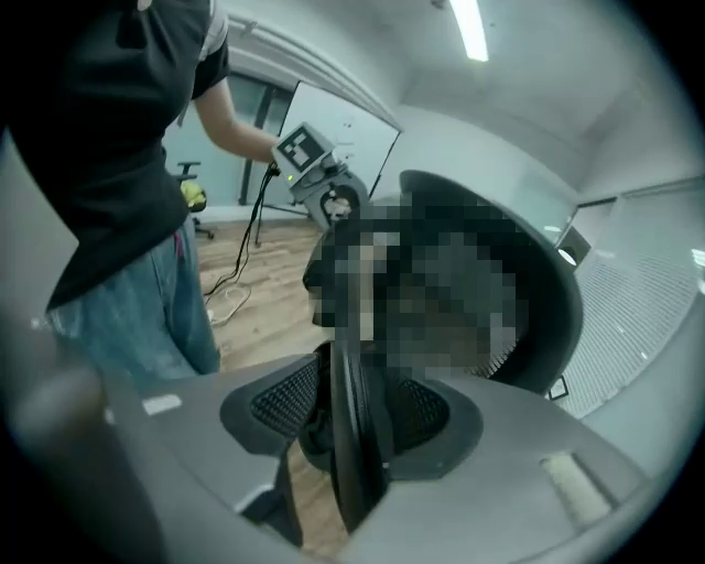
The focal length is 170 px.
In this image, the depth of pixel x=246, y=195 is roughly 211 centimetres.
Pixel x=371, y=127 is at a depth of 138 centimetres.
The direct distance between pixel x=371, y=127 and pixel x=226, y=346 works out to 229 centimetres.
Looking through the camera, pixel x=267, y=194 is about 236 centimetres away.
